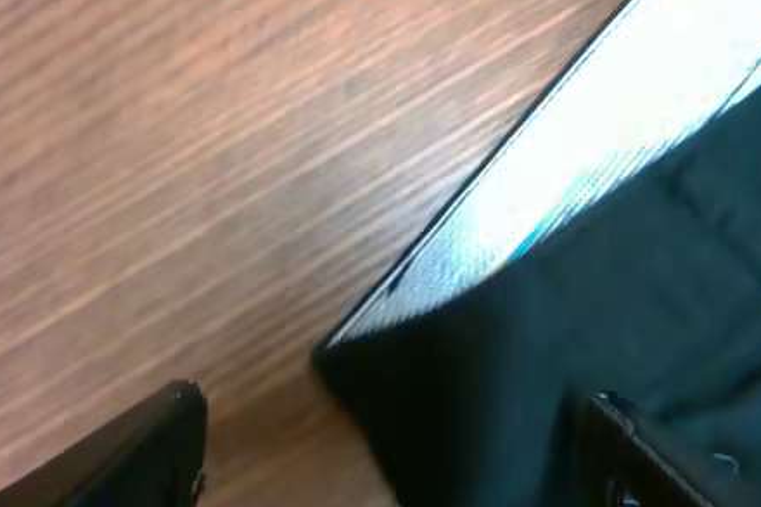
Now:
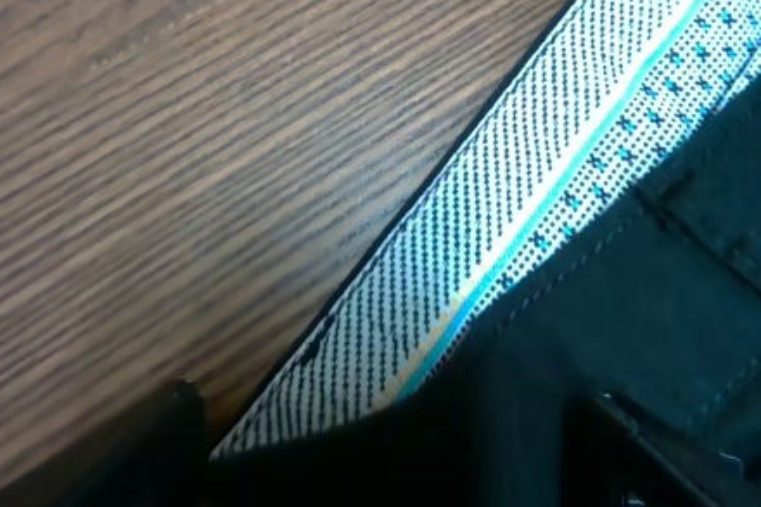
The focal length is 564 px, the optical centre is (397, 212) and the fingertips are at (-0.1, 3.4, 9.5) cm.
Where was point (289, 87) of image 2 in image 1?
[381, 89]
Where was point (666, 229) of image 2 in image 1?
[673, 199]
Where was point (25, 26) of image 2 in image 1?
[185, 39]
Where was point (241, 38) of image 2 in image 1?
[345, 50]
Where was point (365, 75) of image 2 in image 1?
[439, 81]
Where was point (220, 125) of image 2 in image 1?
[330, 116]
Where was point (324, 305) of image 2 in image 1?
[400, 256]
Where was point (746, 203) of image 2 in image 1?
[739, 184]
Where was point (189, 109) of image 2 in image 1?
[307, 104]
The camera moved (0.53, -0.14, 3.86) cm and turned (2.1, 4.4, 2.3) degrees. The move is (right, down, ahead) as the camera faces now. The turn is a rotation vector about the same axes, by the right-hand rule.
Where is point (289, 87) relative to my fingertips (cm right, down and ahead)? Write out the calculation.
Same point in image 1: (381, 89)
Lens distortion: small
Without the rotation = (381, 89) rotated by (-2.1, -4.4, -2.3) degrees = (333, 111)
Shift in x = 333 − 289 = 44 px
Pixels from centre = 333 − 397 = -64 px
Depth = (focal length × move right − pixels from centre × move ahead) ÷ shift = (564 × 0.53 − (-64) × 3.86) ÷ 44 = (298.92 − (-247.04)) ÷ 44 = 545.96 ÷ 44 = 12.4 cm
Right of the camera = (x − centre x) × depth ÷ focal length = (289 − 397) × 12.4 ÷ 564 = -2.4 cm
Down from the camera = (y − centre y) × depth ÷ focal length = (87 − 212) × 12.4 ÷ 564 = -2.7 cm
Offset = (right, down, depth) − fingertips = (-2.4, -2.7, 12.4) − (-0.1, 3.4, 9.5) = (-2.3, -6.1, 2.9) cm
Between the fingers? no
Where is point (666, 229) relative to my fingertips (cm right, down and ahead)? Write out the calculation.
Same point in image 1: (673, 199)
Lens distortion: small
Without the rotation = (673, 199) rotated by (-2.1, -4.4, -2.3) degrees = (621, 210)
Shift in x = 621 − 666 = -45 px
Pixels from centre = 621 − 397 = 224 px
Depth = (focal length × move right − pixels from centre × move ahead) ÷ shift = (564 × 0.53 − 224 × 3.86) ÷ (-45) = (298.92 − 864.64) ÷ (-45) = -565.72 ÷ (-45) = 12.6 cm
Right of the camera = (x − centre x) × depth ÷ focal length = (666 − 397) × 12.6 ÷ 564 = 6.0 cm
Down from the camera = (y − centre y) × depth ÷ focal length = (229 − 212) × 12.6 ÷ 564 = 0.4 cm
Offset = (right, down, depth) − fingertips = (6.0, 0.4, 12.6) − (-0.1, 3.4, 9.5) = (6.1, -3.0, 3.1) cm
Between the fingers? no
